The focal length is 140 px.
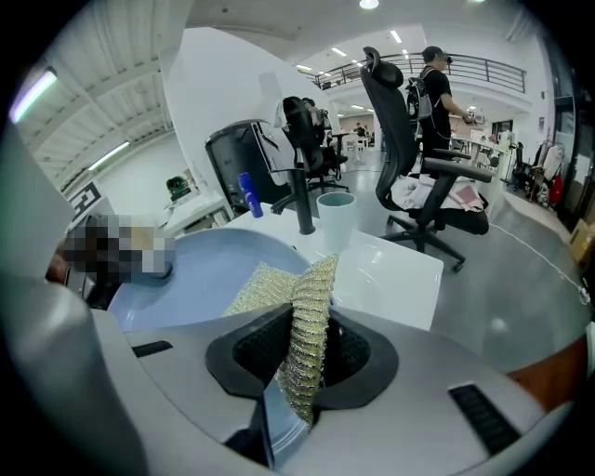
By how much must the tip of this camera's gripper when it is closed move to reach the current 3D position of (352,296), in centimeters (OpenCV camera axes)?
(9.5, 5.5, 13.3)

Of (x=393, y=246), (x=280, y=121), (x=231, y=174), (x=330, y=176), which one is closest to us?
(x=393, y=246)

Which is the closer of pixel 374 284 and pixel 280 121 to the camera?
pixel 374 284

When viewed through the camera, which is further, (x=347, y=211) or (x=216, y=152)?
(x=216, y=152)

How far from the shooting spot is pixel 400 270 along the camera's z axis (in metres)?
0.250

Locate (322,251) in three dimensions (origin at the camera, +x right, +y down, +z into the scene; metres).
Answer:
(0.043, 0.036, 0.350)

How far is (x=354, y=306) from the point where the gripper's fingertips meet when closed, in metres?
0.164

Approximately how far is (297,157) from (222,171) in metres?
0.861

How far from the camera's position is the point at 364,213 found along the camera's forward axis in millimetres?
1336

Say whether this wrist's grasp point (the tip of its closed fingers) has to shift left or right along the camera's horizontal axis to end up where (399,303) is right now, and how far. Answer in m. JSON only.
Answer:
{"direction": "right", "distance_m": 0.171}

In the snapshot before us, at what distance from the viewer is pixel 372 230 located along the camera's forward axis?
112.8 centimetres

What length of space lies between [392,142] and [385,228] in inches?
31.03

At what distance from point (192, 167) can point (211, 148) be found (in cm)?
30.6

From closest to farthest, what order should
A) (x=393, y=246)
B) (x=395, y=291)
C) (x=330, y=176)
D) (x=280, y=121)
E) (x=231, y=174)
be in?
1. (x=395, y=291)
2. (x=393, y=246)
3. (x=280, y=121)
4. (x=231, y=174)
5. (x=330, y=176)

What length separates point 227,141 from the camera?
1.094 metres

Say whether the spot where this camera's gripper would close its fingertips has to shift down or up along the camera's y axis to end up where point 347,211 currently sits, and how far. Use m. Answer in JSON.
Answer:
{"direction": "up", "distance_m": 0.101}

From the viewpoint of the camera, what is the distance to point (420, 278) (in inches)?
8.75

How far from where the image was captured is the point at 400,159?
48.7cm

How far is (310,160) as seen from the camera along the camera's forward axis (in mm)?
1366

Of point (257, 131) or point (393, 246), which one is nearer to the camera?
point (393, 246)

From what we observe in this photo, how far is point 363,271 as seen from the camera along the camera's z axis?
27.4cm

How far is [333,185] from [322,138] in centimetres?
58.6

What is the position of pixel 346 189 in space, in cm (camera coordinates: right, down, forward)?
(53.2, -61.6, 171.6)

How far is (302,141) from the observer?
4.105ft

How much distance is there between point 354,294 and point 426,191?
48.5cm

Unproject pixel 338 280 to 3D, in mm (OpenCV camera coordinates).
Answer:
(68, 87, 272)

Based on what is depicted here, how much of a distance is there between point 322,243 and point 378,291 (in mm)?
183
